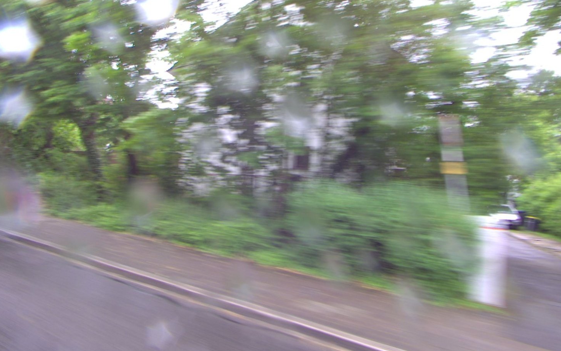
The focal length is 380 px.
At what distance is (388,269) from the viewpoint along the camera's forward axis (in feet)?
24.3

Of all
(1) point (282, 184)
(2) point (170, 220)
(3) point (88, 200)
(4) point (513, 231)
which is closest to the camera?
(2) point (170, 220)

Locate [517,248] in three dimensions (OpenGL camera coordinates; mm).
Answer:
(9879, -2964, -15976)

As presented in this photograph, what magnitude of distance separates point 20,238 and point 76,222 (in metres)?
2.69

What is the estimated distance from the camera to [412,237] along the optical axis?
20.3 feet

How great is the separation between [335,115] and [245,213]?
10.2 ft

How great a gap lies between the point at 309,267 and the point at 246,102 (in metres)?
3.39

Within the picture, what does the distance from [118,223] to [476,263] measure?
26.8 feet

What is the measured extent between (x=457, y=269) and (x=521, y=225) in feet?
79.2

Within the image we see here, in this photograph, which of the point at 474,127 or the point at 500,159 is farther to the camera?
the point at 474,127

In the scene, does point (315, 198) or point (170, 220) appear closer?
point (315, 198)

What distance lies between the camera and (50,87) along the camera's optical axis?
35.2 ft

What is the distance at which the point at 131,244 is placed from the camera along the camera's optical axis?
8.32 metres

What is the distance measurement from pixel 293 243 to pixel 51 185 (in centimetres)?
813

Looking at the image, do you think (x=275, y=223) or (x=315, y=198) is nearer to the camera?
(x=315, y=198)

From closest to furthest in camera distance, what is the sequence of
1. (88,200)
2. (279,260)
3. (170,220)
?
(279,260) < (170,220) < (88,200)

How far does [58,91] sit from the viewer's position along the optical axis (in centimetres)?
900

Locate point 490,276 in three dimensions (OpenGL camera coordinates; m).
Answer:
(3.62, -1.68, -6.56)

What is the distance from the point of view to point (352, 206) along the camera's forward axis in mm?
6636

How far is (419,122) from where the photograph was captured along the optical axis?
6971 mm

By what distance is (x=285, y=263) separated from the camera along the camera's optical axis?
295 inches

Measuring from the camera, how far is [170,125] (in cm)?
806

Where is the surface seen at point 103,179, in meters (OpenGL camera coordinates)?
(-6.95, -0.15, -14.65)
